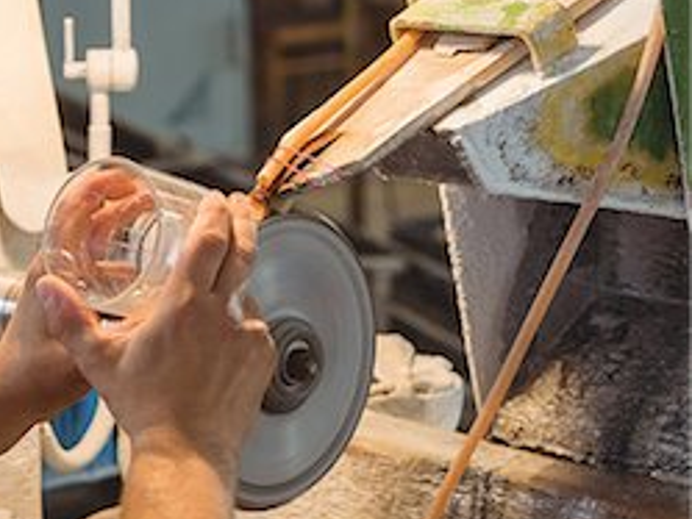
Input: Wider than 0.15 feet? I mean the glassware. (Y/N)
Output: Y.
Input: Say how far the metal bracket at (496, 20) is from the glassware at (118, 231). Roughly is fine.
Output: Roughly 1 foot.
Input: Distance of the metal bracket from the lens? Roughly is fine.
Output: Maybe 6 feet.
